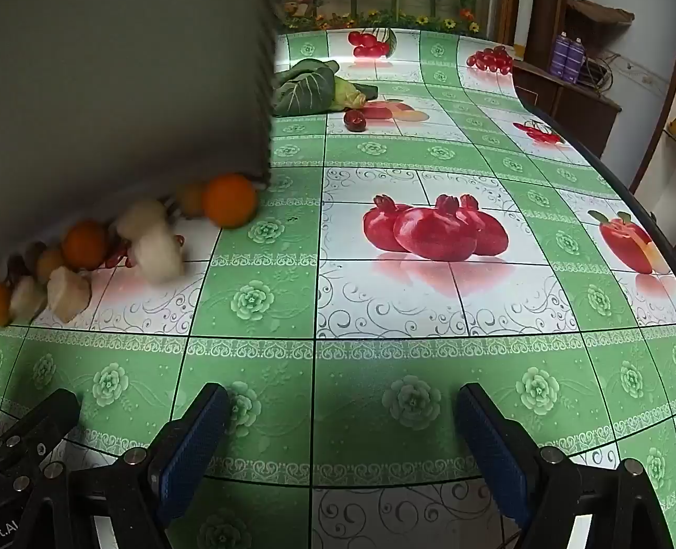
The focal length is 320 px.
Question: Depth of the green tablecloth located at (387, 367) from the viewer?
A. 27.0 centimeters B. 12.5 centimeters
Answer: B. 12.5 centimeters

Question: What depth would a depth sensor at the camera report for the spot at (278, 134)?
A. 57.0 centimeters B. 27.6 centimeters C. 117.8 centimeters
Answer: B. 27.6 centimeters

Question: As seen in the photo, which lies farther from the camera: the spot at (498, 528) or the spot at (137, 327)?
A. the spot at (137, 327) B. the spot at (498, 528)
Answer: A. the spot at (137, 327)

